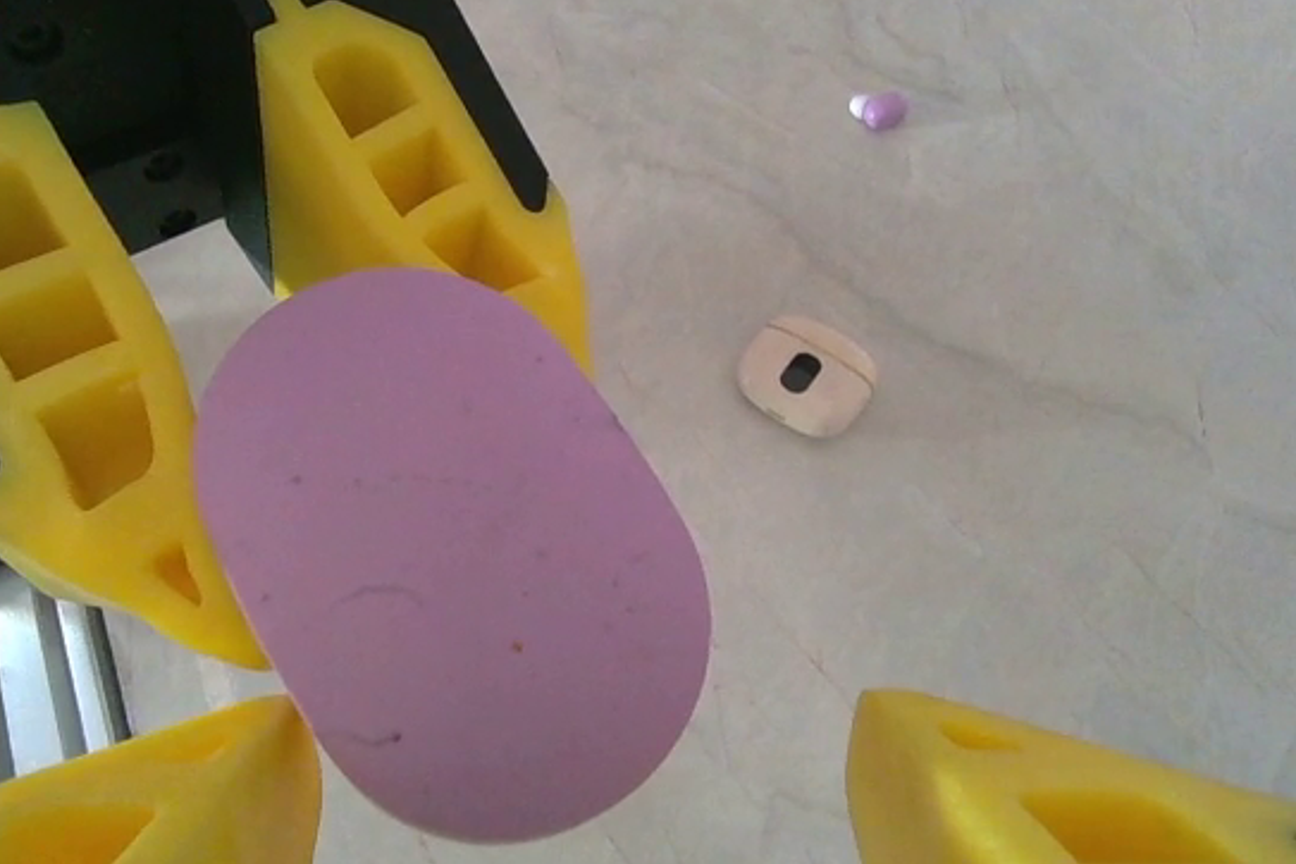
sensor-to-purple charging case distance (mm) = 87
the purple charging case measured length (mm) = 58
the purple charging case span across (mm) = 39
range the purple charging case located at (449, 554) to the light purple earbud located at (879, 110) (mm) = 436
